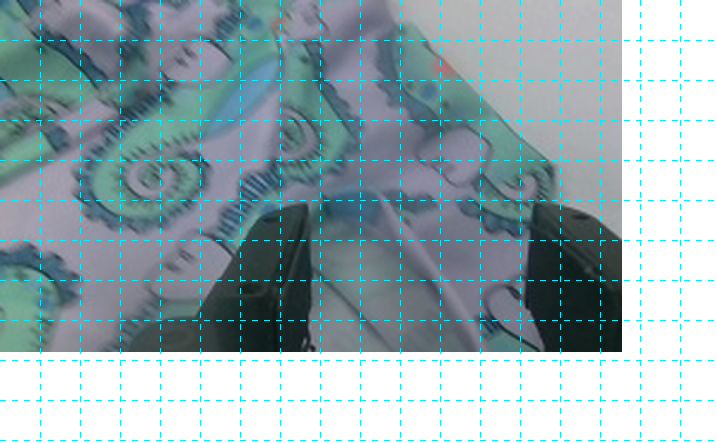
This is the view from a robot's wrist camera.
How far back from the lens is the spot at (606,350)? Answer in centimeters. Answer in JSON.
{"value_cm": 6.6}

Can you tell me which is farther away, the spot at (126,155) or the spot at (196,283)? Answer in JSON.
{"value": "spot at (126,155)"}

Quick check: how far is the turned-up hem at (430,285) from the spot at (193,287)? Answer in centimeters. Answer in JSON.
{"value_cm": 6.5}

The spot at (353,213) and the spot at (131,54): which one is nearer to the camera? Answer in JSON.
{"value": "spot at (353,213)"}

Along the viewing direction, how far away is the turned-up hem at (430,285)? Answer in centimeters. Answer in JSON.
{"value_cm": 14.3}

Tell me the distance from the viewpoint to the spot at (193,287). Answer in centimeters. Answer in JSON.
{"value_cm": 14.4}

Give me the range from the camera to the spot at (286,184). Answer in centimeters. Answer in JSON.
{"value_cm": 16.3}

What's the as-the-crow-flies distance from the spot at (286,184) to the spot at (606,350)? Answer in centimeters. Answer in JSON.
{"value_cm": 11.0}

